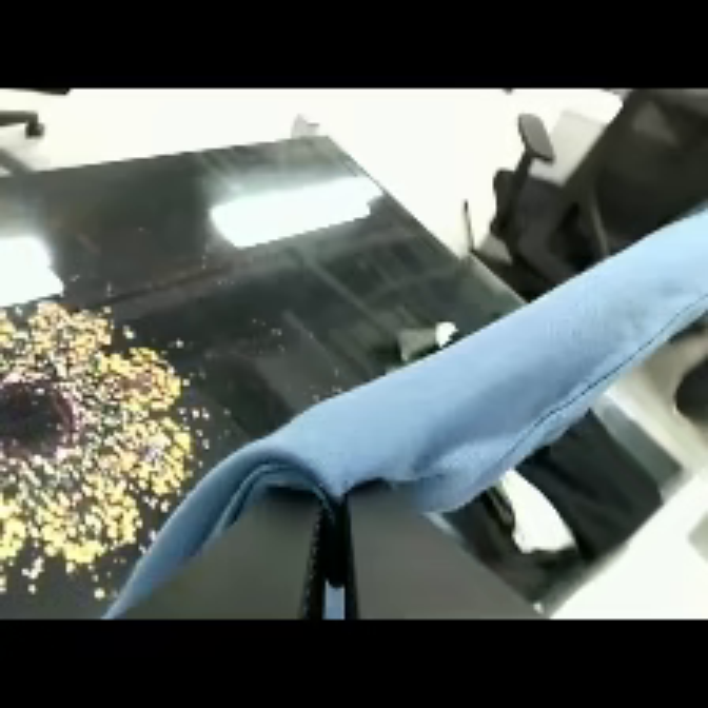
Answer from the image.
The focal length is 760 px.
(1) Camera distance of the point at <526, 270>? Give it in metres. Reply in plain English.
Solution: From the lens, the point at <526, 270> is about 1.957 m away.
(2) Camera distance of the point at <118, 491>? Give it in metres. Reply in plain English.
Solution: From the lens, the point at <118, 491> is about 0.780 m away.
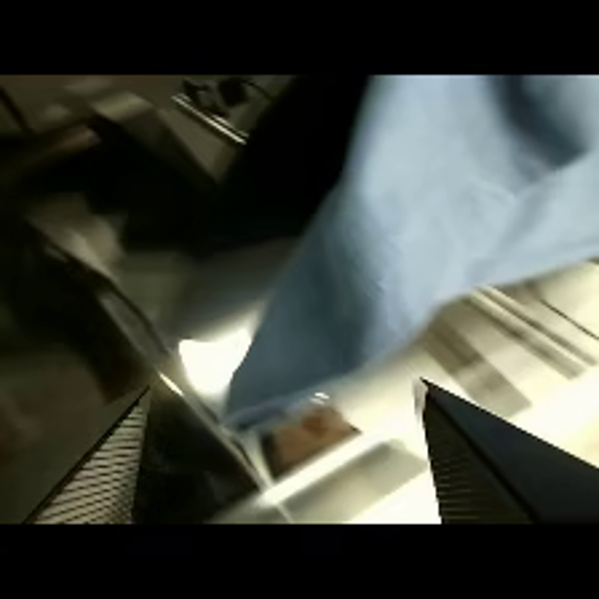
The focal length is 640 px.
(3) Camera distance of the point at <324, 504>? Give it in metres. Reply in plain English.
Solution: From the lens, the point at <324, 504> is about 0.263 m away.
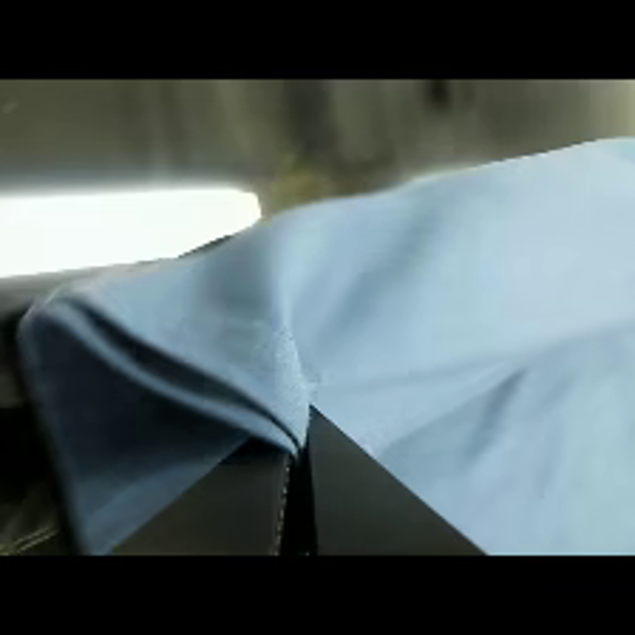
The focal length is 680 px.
(4) Camera distance of the point at <562, 109>? Give it in metres. Reply in plain English.
Solution: From the lens, the point at <562, 109> is about 0.361 m away.
